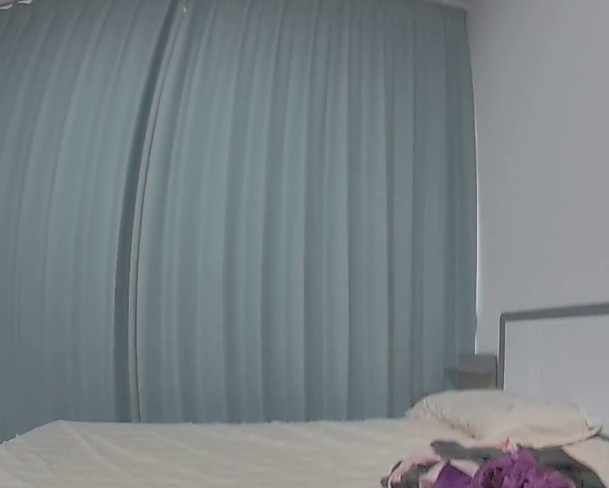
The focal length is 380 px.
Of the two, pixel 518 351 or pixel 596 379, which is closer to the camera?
pixel 596 379

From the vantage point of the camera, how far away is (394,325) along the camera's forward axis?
184.8 centimetres

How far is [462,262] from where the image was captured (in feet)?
6.396

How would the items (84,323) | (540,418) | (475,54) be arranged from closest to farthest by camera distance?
(540,418) < (84,323) < (475,54)

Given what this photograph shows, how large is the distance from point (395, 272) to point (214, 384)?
3.429ft

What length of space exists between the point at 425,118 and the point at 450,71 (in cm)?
41.6

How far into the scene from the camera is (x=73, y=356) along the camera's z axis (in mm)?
1701

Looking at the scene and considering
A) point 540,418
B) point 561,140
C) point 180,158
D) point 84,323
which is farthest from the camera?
point 180,158

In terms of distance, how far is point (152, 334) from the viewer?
1.752 metres

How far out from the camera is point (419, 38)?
7.476 ft

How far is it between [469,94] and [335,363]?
1.779 metres

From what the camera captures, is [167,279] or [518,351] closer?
[518,351]

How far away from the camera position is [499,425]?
0.900 metres

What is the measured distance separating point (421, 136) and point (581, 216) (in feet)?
3.611

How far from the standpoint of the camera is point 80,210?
1.882 meters

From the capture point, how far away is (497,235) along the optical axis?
176.6 cm

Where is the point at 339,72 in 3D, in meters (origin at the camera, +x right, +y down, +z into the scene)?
(0.163, -0.971, 2.162)

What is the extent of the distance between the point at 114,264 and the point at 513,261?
1.875 meters

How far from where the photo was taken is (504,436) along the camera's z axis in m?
0.864

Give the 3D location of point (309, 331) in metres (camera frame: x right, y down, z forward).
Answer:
(0.018, 0.411, 1.800)

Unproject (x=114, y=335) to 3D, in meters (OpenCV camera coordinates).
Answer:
(-0.914, 0.384, 1.740)

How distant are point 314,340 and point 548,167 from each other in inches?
51.51

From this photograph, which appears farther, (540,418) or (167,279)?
(167,279)
